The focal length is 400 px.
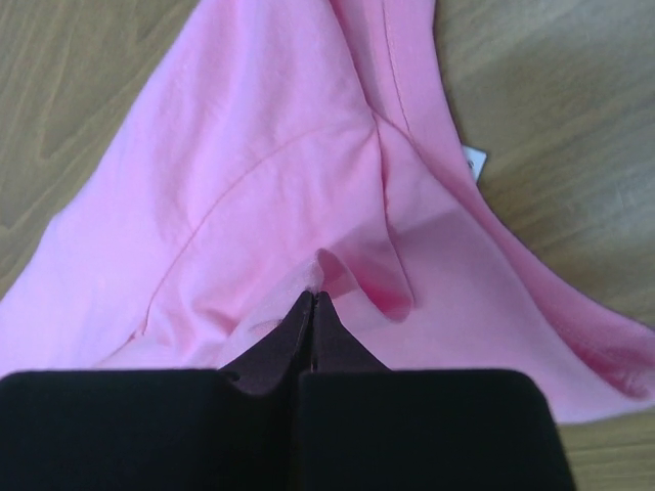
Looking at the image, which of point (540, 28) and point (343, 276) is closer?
point (540, 28)

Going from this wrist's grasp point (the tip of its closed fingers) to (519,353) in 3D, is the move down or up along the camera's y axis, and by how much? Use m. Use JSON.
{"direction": "down", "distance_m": 0.022}

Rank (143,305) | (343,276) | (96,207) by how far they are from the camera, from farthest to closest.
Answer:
(143,305) > (96,207) > (343,276)

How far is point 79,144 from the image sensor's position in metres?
0.251

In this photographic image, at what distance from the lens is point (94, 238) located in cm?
24.2

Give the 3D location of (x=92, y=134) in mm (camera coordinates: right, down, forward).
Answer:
(-145, -69, 242)

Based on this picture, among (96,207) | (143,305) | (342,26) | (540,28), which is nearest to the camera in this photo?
(540,28)

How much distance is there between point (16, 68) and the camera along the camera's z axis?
252mm

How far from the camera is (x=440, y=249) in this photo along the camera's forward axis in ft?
0.527

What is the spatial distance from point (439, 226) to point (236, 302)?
0.408 feet

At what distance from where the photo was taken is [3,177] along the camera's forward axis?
306 mm

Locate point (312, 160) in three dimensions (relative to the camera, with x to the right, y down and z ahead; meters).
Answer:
(-0.007, -0.037, 0.171)

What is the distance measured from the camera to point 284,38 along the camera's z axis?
150 millimetres

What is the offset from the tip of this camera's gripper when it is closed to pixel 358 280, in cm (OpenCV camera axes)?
(1.9, -0.5, 2.9)

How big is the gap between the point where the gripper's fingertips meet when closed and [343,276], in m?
0.030

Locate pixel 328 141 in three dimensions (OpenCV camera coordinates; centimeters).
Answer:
(-0.1, -4.3, 16.4)

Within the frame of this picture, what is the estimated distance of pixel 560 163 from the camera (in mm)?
139

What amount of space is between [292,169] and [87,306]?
20.9cm

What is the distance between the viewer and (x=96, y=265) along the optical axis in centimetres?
25.6

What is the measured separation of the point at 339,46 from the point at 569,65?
7.7 centimetres

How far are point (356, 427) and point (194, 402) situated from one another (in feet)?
0.044

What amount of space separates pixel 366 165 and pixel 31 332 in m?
0.367

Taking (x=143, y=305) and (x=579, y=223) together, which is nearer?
(x=579, y=223)

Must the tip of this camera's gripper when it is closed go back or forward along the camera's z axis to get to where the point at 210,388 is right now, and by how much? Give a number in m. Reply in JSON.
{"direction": "back", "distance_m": 0.114}

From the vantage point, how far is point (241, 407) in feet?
0.141

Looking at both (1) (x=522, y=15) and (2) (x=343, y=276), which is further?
(2) (x=343, y=276)
